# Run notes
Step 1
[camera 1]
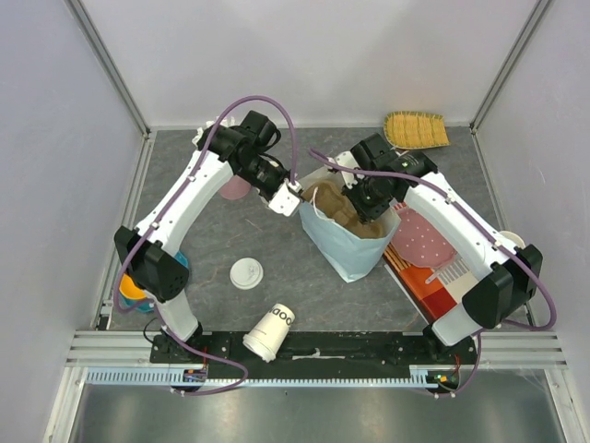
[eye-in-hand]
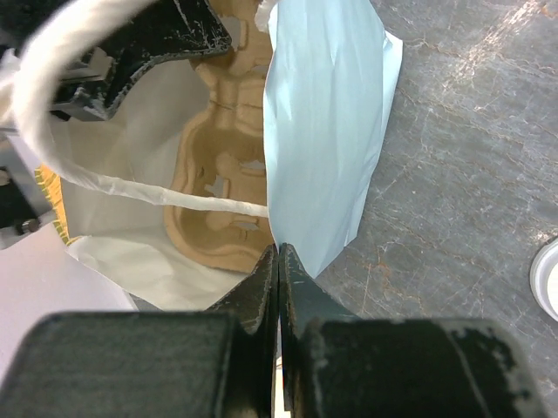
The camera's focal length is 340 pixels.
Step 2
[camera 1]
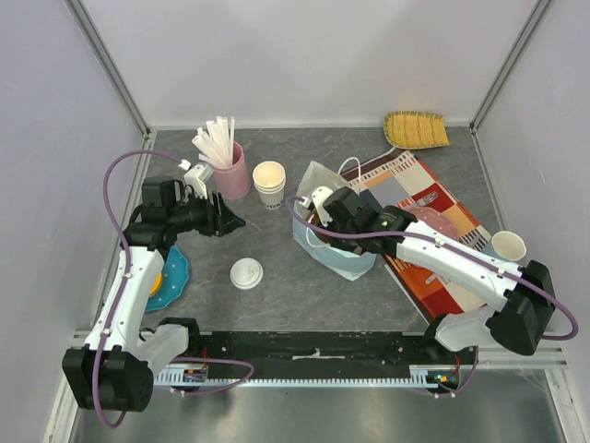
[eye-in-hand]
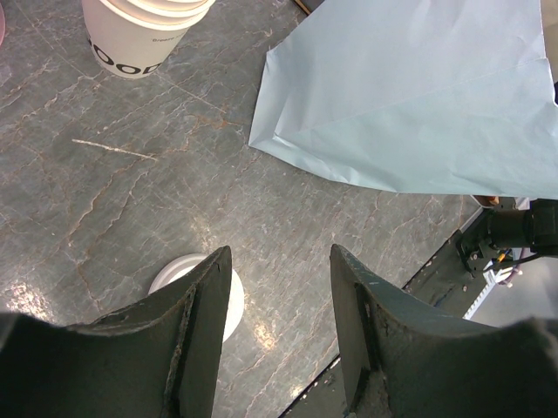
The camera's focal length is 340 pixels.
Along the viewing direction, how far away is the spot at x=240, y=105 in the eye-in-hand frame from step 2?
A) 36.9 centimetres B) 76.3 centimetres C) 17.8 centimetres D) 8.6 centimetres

A) 36.9 centimetres

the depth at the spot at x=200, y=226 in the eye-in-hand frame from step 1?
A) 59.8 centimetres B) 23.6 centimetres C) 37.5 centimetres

B) 23.6 centimetres

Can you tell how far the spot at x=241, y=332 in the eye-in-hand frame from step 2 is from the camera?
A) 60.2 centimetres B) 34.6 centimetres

B) 34.6 centimetres

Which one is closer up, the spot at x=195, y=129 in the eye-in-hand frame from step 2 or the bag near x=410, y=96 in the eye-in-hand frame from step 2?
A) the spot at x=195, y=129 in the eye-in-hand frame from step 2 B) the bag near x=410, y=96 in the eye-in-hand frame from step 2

B) the bag near x=410, y=96 in the eye-in-hand frame from step 2

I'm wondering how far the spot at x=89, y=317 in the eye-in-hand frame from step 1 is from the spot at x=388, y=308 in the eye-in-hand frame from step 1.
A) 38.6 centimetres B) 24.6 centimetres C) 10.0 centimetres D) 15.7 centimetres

A) 38.6 centimetres

